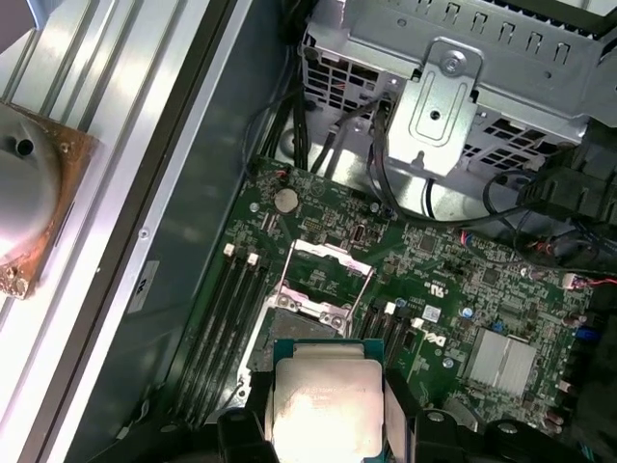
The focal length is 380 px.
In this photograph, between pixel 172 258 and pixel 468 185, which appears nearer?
pixel 172 258

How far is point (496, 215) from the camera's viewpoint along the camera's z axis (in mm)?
301

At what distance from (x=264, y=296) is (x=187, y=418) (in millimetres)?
115

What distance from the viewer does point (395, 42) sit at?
0.247 metres

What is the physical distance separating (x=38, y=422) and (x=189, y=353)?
0.485ft

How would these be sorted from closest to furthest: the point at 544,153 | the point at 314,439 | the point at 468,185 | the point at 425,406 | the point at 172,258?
the point at 314,439 → the point at 172,258 → the point at 544,153 → the point at 425,406 → the point at 468,185

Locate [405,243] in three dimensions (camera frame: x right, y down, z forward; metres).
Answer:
(0.082, 0.007, 0.319)

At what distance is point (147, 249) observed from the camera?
170mm

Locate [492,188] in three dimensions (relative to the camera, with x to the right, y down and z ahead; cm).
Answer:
(16.4, -4.2, 33.7)

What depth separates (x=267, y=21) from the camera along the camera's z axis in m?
0.233

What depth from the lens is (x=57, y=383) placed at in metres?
0.165

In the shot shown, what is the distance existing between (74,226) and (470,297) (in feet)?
1.156

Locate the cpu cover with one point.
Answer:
(333, 257)

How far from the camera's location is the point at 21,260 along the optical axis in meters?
0.332

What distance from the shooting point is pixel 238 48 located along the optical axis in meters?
0.190

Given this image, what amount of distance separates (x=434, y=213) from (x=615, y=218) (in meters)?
0.125

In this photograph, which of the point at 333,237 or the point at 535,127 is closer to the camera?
the point at 535,127

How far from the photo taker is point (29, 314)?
0.338m
